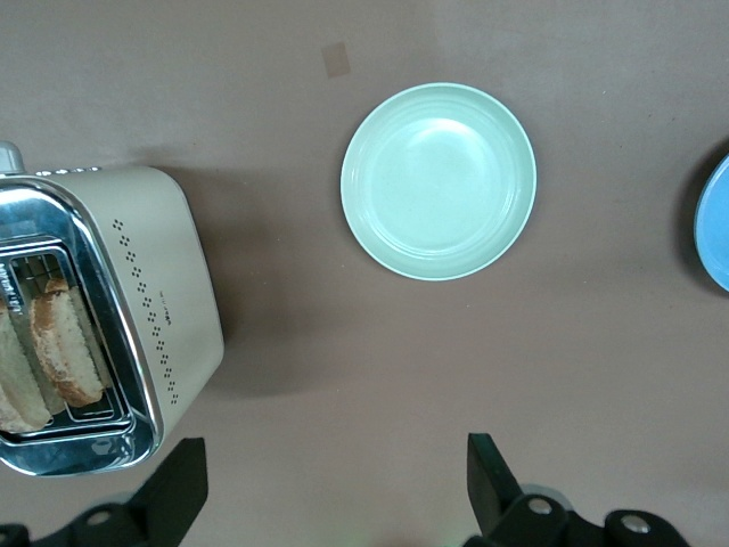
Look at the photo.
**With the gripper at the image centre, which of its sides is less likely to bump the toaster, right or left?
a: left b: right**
b: right

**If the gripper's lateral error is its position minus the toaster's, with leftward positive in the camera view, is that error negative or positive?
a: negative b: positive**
a: negative

